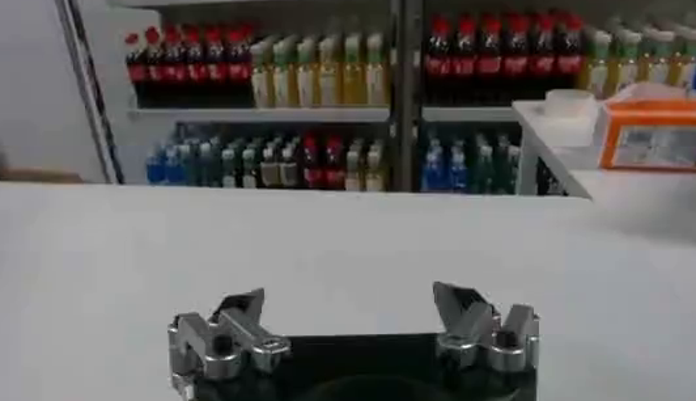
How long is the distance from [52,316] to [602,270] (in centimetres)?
54.5

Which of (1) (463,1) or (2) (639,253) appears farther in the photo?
(1) (463,1)

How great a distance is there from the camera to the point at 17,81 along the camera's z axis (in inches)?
85.85

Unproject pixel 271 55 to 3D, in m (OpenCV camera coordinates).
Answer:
(-0.244, -0.457, 1.373)

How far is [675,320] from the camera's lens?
0.376 m

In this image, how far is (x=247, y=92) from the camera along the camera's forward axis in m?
1.416

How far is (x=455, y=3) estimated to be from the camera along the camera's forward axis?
1427 mm

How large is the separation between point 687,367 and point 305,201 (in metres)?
0.445

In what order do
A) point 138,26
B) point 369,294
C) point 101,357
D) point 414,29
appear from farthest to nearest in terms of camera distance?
point 138,26 → point 414,29 → point 369,294 → point 101,357

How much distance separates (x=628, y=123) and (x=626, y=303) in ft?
1.186

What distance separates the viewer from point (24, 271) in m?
0.473

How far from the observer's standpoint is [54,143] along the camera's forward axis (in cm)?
229.9

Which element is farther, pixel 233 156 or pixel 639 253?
pixel 233 156

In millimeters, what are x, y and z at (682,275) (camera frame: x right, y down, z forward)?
(333, 75, 433)

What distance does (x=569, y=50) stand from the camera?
120.6cm

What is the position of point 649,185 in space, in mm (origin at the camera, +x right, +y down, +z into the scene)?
(432, -21, 624)

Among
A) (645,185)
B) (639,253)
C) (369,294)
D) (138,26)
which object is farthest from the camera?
(138,26)

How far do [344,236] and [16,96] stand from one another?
2.493 m

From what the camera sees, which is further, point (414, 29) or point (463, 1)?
point (463, 1)

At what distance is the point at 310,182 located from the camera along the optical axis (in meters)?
1.452

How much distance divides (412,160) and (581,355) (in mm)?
994

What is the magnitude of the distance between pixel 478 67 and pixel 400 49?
253mm

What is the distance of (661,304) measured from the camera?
396 mm
